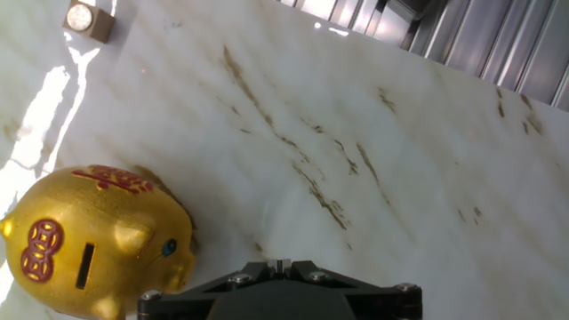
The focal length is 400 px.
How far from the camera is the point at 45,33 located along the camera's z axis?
0.426 meters

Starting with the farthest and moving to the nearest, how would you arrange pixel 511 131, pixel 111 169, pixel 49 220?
pixel 511 131
pixel 111 169
pixel 49 220

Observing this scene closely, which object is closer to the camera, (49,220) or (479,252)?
(49,220)

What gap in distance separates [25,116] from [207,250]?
0.793 ft

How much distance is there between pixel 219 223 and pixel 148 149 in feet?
0.356

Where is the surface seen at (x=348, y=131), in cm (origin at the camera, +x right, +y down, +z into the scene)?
(6.5, -2.7, 42.0)

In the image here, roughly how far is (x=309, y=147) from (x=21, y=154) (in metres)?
0.309

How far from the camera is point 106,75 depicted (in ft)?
1.400

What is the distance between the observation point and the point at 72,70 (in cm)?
42.8

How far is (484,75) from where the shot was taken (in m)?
0.417

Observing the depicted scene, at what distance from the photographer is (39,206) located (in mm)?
321

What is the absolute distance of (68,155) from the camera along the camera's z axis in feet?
1.417

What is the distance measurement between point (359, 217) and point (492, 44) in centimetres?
22.4

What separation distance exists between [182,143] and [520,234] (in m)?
0.365

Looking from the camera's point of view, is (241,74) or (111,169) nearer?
(111,169)

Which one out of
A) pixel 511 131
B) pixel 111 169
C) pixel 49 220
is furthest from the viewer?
pixel 511 131

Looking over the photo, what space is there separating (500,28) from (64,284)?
0.464 metres

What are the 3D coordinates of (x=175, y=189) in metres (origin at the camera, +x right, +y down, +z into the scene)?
(-0.119, 0.036, 0.430)

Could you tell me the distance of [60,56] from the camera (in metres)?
0.427

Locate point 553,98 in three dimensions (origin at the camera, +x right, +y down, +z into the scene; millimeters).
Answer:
(274, -60, 414)

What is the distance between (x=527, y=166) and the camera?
41.5 cm

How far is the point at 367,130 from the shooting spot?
420 millimetres

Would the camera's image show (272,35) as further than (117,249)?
Yes
